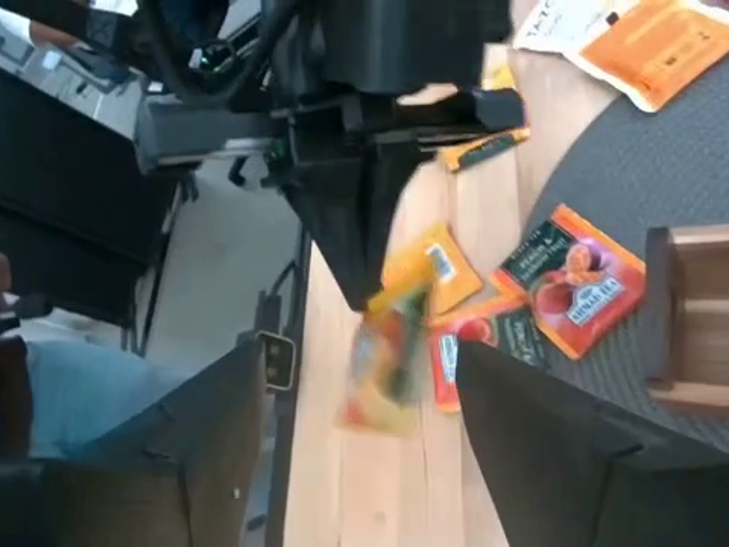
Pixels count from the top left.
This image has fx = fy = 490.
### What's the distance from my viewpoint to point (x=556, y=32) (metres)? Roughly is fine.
0.37 m.

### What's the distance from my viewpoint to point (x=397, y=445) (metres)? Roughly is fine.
0.34 m.

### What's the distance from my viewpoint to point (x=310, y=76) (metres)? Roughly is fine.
0.19 m.

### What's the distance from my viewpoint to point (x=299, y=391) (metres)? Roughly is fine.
0.41 m.

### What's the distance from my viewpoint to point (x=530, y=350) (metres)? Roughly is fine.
0.31 m.

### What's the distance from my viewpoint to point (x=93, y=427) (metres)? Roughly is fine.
0.75 m.

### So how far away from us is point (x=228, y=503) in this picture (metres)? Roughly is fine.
0.08 m.

